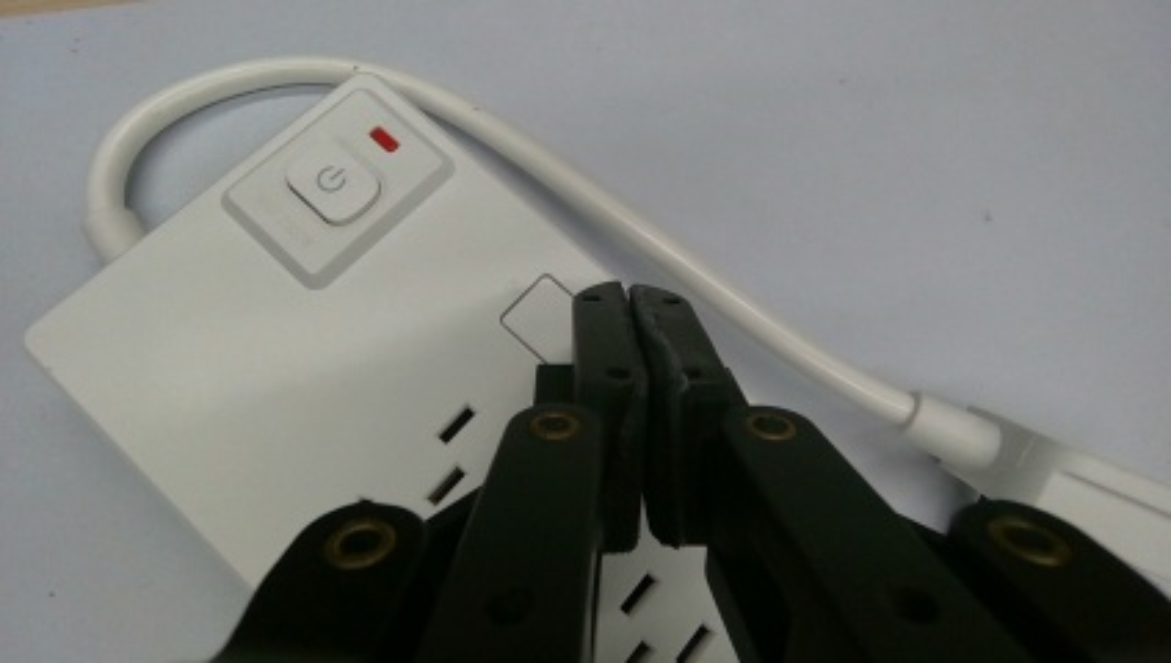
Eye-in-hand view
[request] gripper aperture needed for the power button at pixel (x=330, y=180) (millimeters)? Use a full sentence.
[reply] The real width of the power button at pixel (x=330, y=180) is roughly 12 mm.
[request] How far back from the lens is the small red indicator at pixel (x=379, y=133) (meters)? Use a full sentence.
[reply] In this image, the depth of the small red indicator at pixel (x=379, y=133) is roughly 0.123 m.
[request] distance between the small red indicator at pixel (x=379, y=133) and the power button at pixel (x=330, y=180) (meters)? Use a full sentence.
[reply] The power button at pixel (x=330, y=180) lies at a distance from the small red indicator at pixel (x=379, y=133) of about 0.014 m.
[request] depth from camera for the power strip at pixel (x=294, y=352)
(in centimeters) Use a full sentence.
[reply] The distance between the lens and the power strip at pixel (x=294, y=352) is 11.1 cm.
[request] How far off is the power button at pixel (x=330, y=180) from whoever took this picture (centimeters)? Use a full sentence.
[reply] The power button at pixel (x=330, y=180) sits 11.8 cm from the camera.
